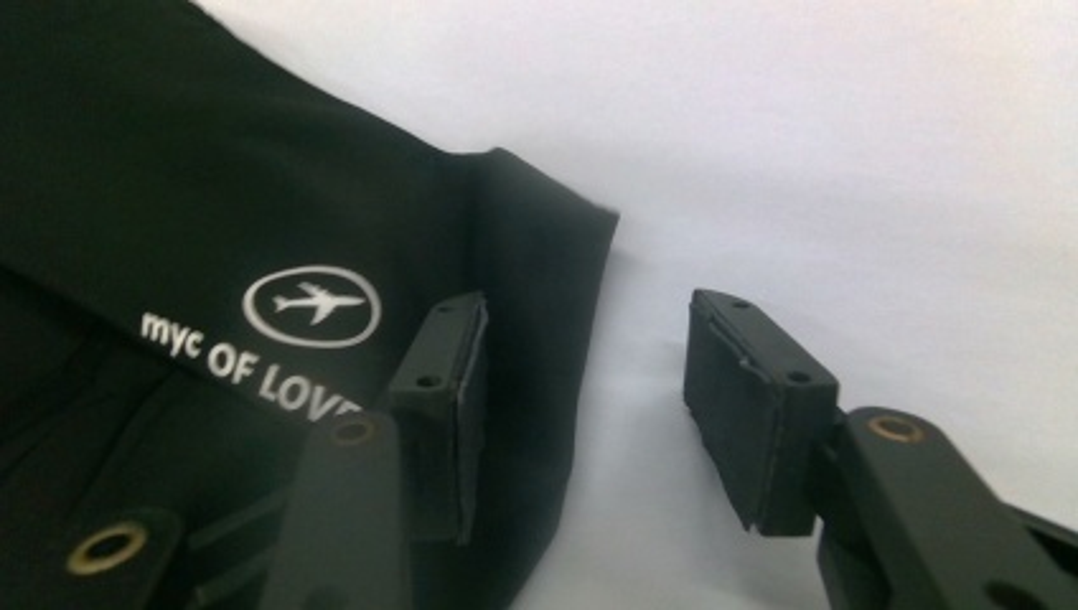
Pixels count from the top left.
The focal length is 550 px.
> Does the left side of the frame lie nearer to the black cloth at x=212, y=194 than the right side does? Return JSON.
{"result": "yes"}
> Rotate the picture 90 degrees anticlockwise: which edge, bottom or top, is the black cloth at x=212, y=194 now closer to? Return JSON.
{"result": "bottom"}
